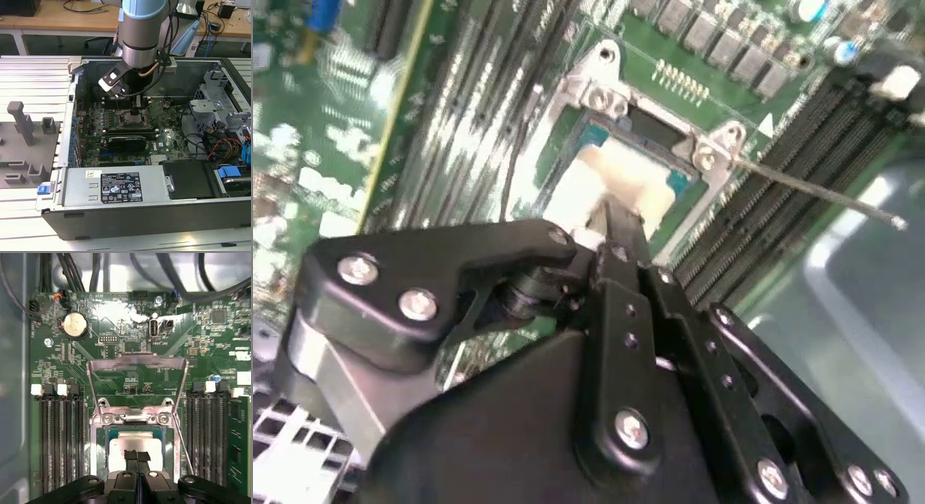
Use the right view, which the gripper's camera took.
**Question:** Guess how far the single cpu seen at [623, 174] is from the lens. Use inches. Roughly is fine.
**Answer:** 6 in

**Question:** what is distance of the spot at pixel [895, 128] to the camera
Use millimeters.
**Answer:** 152 mm

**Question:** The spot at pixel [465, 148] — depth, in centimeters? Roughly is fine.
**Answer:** 16 cm

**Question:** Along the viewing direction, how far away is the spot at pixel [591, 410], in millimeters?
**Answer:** 63 mm

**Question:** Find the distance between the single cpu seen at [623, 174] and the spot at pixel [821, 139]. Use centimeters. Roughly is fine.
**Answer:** 8 cm

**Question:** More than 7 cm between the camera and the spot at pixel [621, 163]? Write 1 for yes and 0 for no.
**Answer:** 1

